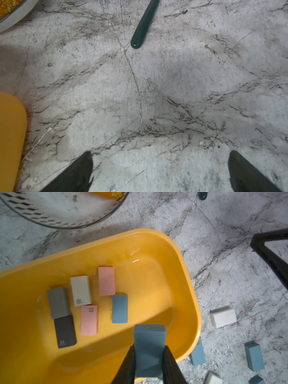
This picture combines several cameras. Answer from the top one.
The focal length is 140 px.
Taken left-right from the claw, the dark green handle seen at (146,22) is located 2.1 centimetres left.
Going by the hand-eye camera, the hand must shift toward the dark green handle seen at (146,22) up.
